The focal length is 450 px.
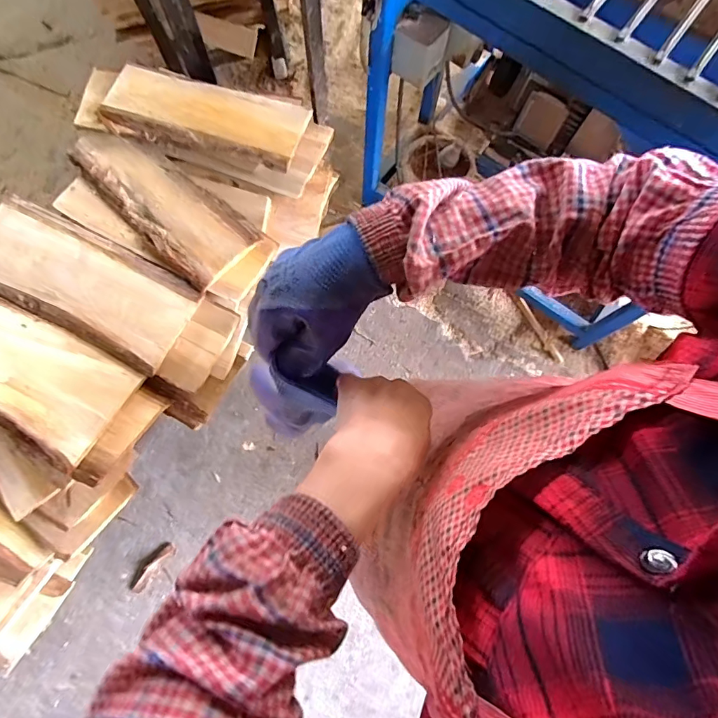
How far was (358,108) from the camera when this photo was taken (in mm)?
1747

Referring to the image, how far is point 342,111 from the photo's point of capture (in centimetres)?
175.6

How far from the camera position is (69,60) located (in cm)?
187.2

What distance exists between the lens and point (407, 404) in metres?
0.33

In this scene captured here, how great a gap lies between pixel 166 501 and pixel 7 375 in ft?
1.87

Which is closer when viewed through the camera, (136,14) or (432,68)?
(432,68)

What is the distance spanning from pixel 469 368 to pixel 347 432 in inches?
49.18

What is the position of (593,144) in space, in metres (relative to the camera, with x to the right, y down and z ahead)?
(0.684, -0.626, 1.321)

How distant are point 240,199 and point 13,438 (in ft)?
2.38

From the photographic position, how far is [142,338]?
1009 mm

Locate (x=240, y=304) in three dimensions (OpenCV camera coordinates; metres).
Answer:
(-0.270, -0.125, 1.033)

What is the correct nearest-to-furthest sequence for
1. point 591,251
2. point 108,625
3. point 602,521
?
point 602,521, point 591,251, point 108,625

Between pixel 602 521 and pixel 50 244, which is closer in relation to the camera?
pixel 602 521

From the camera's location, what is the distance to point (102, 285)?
103.3cm

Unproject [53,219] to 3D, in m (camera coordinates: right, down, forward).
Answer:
(-0.722, -0.329, 1.068)

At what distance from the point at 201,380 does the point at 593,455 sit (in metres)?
0.91

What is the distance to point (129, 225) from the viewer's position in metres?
1.06

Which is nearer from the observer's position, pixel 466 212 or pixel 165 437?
pixel 466 212

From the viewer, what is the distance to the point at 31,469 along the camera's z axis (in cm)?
96.4

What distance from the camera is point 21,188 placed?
1.74 m

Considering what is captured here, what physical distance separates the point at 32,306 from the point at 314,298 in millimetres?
1010

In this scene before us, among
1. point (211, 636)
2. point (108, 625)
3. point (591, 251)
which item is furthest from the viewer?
point (108, 625)

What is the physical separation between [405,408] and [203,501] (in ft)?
3.94
